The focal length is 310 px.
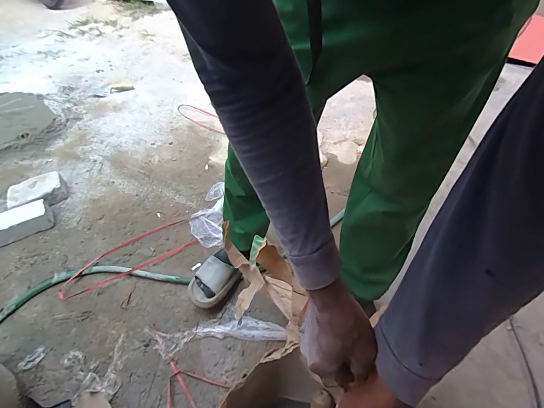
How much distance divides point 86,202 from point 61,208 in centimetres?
9.9

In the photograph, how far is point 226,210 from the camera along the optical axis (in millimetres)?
888

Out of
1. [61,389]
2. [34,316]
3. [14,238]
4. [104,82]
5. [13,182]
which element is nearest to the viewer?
[61,389]

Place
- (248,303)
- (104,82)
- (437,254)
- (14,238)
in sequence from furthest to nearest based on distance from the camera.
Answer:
(104,82) → (14,238) → (248,303) → (437,254)

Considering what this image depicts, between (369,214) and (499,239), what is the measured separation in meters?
0.48

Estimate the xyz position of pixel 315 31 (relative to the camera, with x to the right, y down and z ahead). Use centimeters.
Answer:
(6.5, -26.7, 48.5)

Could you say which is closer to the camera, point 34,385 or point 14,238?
point 34,385

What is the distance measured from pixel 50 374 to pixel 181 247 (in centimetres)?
51.7

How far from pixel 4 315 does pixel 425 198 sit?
1243 millimetres

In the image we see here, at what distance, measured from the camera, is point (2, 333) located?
880mm

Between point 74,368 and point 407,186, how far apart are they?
979 mm

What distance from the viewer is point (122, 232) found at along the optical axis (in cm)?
112.0

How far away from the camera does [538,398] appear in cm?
83.3

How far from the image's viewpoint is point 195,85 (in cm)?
193.9

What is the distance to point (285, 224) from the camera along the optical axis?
342 mm

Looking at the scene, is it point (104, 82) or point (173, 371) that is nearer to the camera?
point (173, 371)

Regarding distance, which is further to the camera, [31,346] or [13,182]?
[13,182]

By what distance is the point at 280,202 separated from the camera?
332mm

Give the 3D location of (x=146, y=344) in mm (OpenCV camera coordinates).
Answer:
(-369, 412, 869)

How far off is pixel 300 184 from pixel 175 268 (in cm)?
83.2

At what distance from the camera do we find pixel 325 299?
1.189 ft

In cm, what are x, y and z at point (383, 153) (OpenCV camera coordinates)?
(21.1, -9.8, 61.3)

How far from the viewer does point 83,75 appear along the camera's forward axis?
225.1 cm
